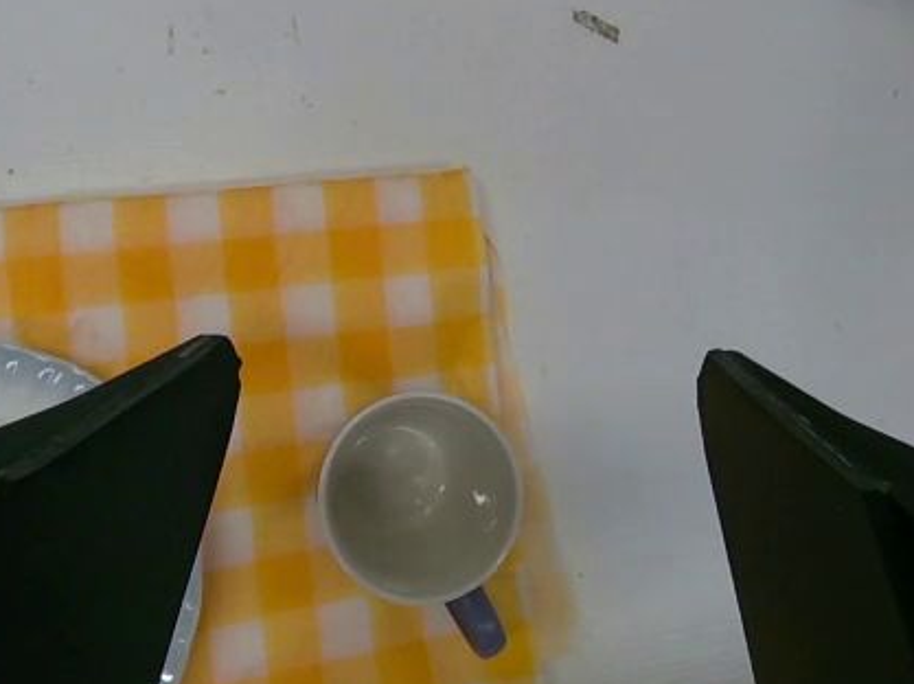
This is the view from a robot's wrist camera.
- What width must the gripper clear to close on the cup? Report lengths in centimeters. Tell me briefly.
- Approximately 7.8 cm.
